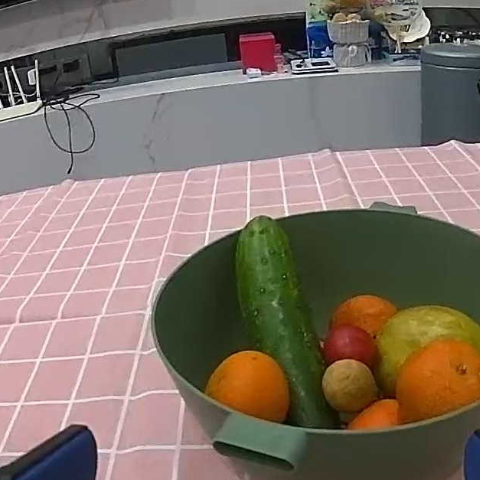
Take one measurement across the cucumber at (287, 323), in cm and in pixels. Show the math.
Actual size ≈ 3.6 cm
Edge pixels: (247, 336), (312, 316)
Size in pixels = sqrt((312 - 247)^2 + (336 - 316)^2) = 68 px
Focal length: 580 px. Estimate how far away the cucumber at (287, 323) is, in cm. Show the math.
Distance = focal length * actual size / size in pixels = 580 * 3.6 / 68 = 30.7 cm
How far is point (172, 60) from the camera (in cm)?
187.3
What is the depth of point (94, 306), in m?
0.440
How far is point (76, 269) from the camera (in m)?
0.501
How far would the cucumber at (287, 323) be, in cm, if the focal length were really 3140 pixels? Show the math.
Distance = focal length * actual size / size in pixels = 3140 * 3.6 / 68 = 166.2 cm
